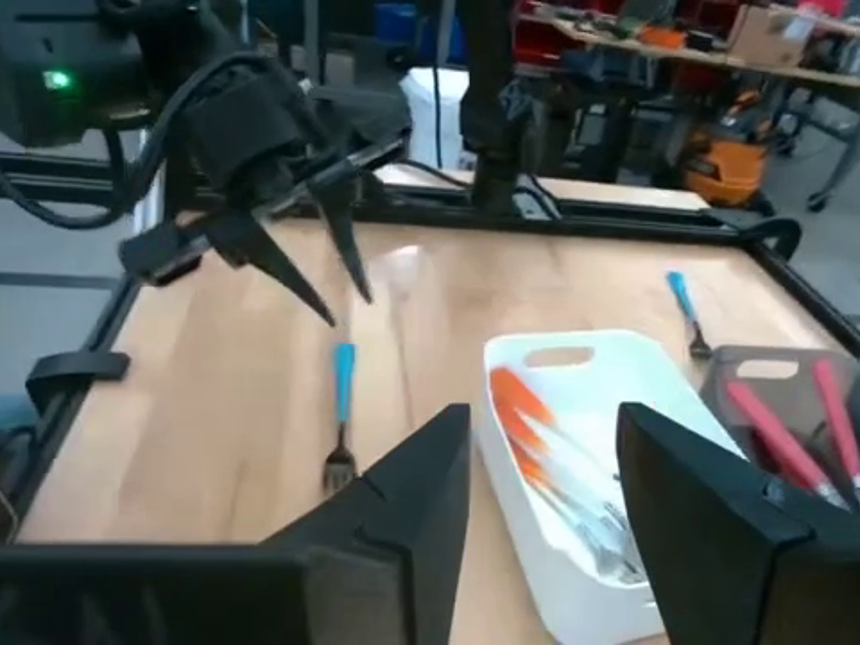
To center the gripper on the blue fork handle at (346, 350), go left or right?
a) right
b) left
b)

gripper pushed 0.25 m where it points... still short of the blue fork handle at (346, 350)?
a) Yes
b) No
a)

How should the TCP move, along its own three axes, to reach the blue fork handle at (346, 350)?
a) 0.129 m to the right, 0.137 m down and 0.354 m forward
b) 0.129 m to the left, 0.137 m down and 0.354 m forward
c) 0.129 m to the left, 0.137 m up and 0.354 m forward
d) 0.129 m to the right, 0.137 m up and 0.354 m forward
b)

